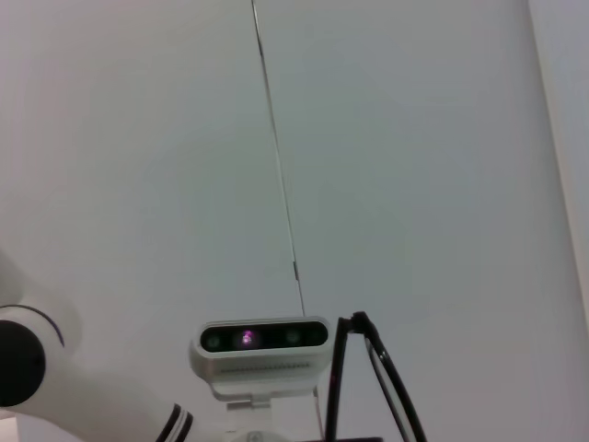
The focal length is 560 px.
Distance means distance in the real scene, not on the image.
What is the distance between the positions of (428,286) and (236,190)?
29.4 cm

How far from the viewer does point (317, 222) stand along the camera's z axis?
2.494 feet

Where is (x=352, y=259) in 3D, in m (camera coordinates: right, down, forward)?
(0.070, 0.051, 0.763)

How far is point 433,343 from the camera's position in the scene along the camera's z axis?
2.519 ft

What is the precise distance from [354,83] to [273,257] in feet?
0.850

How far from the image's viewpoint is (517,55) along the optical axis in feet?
2.456

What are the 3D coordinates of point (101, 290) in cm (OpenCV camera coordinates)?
(-26.5, 9.1, 74.8)

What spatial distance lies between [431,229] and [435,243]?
20mm

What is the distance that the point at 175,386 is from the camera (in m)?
0.759

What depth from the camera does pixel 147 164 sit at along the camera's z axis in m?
0.753

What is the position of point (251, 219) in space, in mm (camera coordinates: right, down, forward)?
(-67, -4, 755)

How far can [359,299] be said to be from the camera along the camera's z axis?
76.5cm

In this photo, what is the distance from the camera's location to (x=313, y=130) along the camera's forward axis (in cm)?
75.7

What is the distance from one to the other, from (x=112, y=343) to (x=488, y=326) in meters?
0.508

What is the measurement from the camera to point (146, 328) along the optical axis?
0.754 meters

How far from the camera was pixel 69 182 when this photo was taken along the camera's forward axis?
29.50 inches

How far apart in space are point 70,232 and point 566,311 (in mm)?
669

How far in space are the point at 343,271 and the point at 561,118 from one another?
341 millimetres
